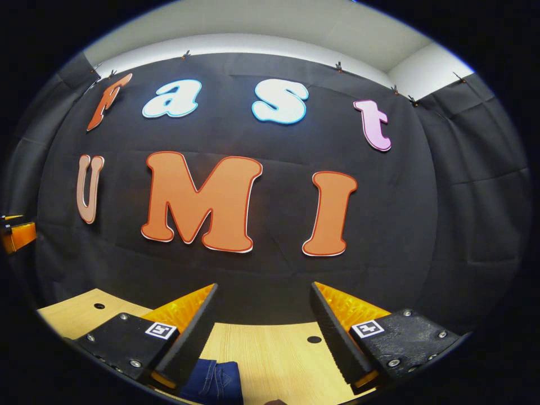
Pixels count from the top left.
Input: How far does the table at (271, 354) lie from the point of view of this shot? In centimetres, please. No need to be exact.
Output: 37
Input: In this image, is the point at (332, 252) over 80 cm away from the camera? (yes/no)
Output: No.
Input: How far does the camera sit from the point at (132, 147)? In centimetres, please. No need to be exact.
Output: 49
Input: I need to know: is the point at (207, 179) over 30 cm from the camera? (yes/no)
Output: Yes.
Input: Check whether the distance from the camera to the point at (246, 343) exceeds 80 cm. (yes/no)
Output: No.
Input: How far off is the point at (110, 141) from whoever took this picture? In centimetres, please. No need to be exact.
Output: 48
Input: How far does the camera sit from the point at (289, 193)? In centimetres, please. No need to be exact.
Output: 52
